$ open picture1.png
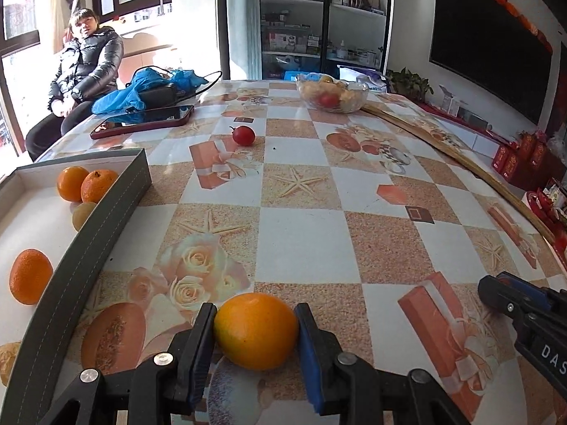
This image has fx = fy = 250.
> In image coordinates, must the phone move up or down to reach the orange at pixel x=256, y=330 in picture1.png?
down
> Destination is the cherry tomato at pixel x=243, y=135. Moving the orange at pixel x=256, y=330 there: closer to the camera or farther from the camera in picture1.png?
farther
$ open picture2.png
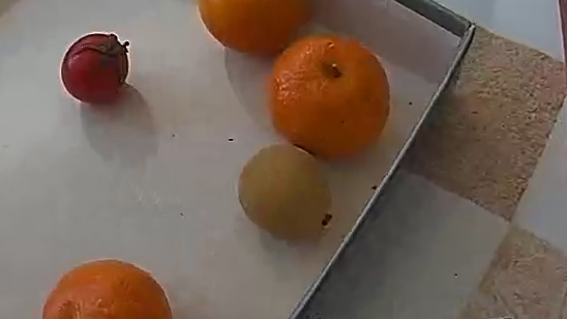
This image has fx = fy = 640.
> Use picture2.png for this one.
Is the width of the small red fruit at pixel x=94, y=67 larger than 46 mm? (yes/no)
No
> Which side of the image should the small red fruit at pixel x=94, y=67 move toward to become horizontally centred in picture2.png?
right
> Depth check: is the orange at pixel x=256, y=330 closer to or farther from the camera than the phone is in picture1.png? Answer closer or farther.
closer
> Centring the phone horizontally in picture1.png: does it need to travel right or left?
right
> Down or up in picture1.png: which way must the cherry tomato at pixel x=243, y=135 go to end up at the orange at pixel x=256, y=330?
down
